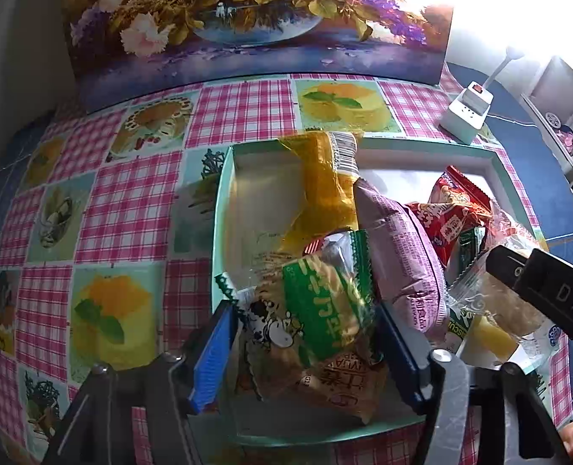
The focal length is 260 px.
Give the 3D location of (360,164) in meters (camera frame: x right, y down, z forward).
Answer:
(0.071, -0.066, 0.239)

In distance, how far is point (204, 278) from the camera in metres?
0.200

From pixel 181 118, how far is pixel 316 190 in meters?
0.223

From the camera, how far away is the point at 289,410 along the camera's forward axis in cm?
15.3

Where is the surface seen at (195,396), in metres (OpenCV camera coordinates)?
(-0.028, 0.047, 0.062)

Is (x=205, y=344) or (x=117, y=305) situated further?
(x=117, y=305)

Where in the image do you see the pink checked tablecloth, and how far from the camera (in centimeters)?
(127, 210), 23.1 centimeters

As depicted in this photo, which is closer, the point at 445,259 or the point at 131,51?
the point at 445,259

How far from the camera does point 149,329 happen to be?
0.181 metres

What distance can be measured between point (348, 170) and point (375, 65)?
25.4 cm

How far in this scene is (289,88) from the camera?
0.303 meters

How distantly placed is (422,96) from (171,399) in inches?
16.35

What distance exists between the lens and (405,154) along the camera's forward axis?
9.14 inches

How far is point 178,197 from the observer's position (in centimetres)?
23.3

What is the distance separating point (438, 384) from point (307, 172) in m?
0.154

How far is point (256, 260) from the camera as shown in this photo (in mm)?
192

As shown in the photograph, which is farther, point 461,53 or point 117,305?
point 461,53

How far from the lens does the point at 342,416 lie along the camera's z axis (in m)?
0.147

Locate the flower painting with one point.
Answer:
[242, 10]
